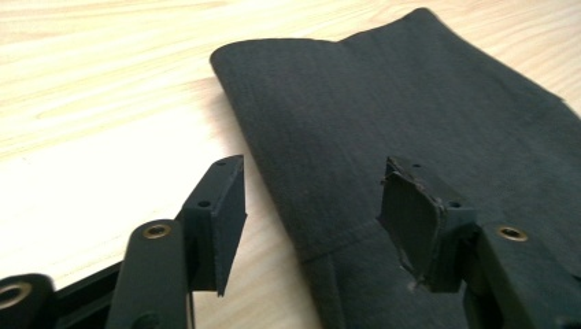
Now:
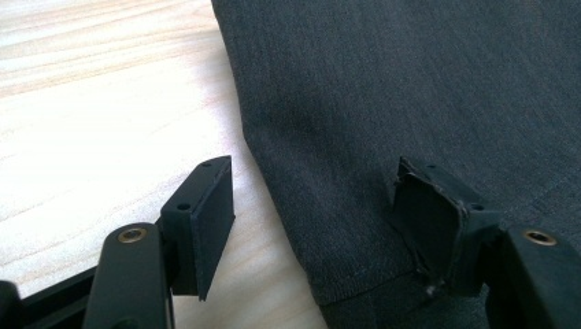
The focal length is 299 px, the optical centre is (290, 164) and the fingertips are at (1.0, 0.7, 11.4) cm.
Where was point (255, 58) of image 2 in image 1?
[243, 93]
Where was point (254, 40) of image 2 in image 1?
[241, 82]
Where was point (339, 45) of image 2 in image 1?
[301, 82]
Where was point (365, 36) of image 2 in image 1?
[320, 76]
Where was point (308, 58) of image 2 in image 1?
[280, 89]
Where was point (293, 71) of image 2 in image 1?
[271, 97]
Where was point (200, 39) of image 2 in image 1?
[205, 89]
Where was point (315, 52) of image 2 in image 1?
[285, 85]
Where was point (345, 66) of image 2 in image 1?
[307, 94]
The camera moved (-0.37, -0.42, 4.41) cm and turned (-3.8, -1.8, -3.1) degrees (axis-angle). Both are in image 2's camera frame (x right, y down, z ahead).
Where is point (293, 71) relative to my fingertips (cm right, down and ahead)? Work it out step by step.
Same point in image 1: (271, 97)
Lens distortion: too large to triangulate
Depth ≈ 11.4 cm
Right of the camera = (x - centre x) × depth / focal length = (293 - 290) × 11.4 / 299 = 0.1 cm
Down from the camera = (y - centre y) × depth / focal length = (71 - 164) × 11.4 / 299 = -3.5 cm
From the fingertips = (right, down, depth) - fingertips = (0.1, -3.5, 11.4) - (1.0, 0.7, 11.4) = (-0.9, -4.2, 0.0) cm
Would closing now pinch that exact spot? no
